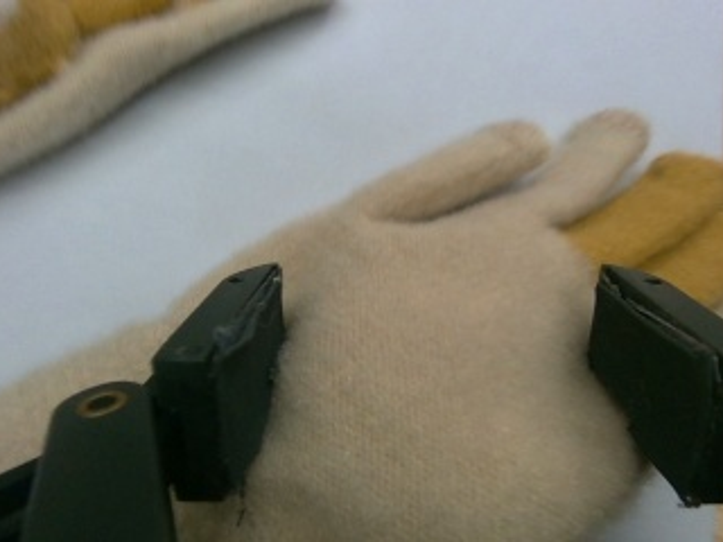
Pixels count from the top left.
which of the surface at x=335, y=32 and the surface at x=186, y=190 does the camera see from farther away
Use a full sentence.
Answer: Depth comparison of the surface at x=335, y=32 and the surface at x=186, y=190: the farther is the surface at x=335, y=32.
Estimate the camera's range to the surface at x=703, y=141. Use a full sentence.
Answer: Judging by eye, the surface at x=703, y=141 is 6.2 in from the camera.
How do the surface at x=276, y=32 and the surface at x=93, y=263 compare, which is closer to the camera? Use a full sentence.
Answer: For the surface at x=276, y=32 versus the surface at x=93, y=263, closer to the camera is the surface at x=93, y=263.
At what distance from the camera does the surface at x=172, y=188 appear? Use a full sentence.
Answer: The depth of the surface at x=172, y=188 is 5.6 in.
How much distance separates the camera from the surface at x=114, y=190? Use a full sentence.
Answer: Measured from the camera, the surface at x=114, y=190 is 5.5 in away.
